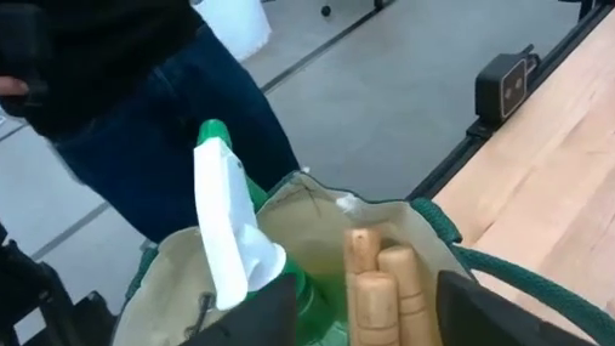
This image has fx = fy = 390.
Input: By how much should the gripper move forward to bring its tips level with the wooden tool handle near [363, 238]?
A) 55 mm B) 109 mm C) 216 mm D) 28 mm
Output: A) 55 mm
